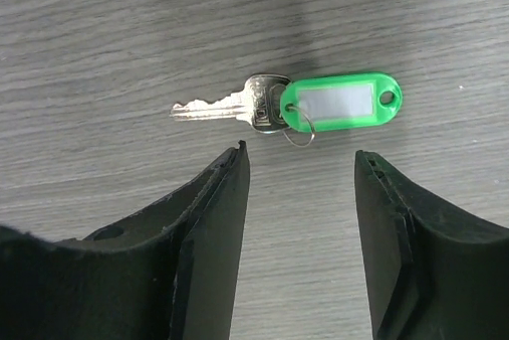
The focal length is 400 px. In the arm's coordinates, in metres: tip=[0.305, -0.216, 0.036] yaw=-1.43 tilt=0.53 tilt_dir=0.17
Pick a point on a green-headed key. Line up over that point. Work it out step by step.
Green-headed key: at (345, 102)
Where the gripper would land: (304, 138)
Error right in the image ≈ 0.017 m
Error up in the image ≈ 0.018 m
Image right, in the arm's axes = (cos(yaw), sin(yaw)) = (cos(-1.43), sin(-1.43)) = (0.140, -0.990)
Image up, in the arm's axes = (-sin(yaw), cos(yaw)) = (0.990, 0.140)
Move = error right · image right + error up · image up = 0.017 · (0.140, -0.990) + 0.018 · (0.990, 0.140) = (0.020, -0.014) m
Target = tip + move = (0.305, -0.216) + (0.020, -0.014) = (0.325, -0.230) m
Length of the move = √(0.020² + (-0.014)²) = 0.024 m
Lined up to begin with (within 0.02 m)? 0.024 ≥ 0.02, so no
